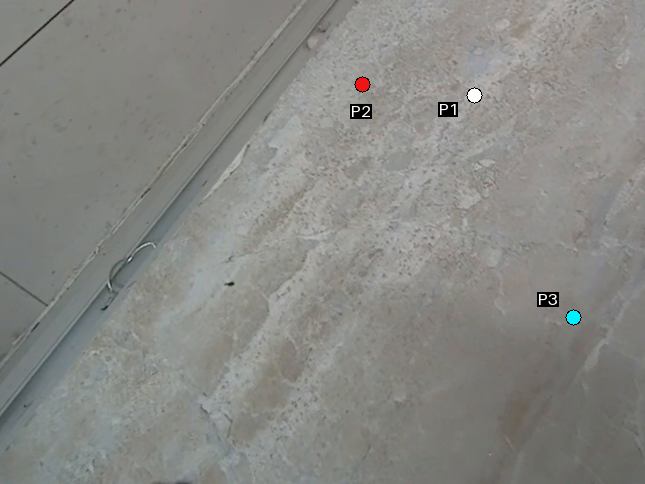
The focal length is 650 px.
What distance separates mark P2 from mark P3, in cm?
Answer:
They're about 13.2 centimeters apart.
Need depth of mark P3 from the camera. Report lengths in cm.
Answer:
About 18.9 centimeters.
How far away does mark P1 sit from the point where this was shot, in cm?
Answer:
The camera is 24.7 centimeters from mark P1.
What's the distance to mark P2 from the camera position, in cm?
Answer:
Close to 27.3 centimeters.
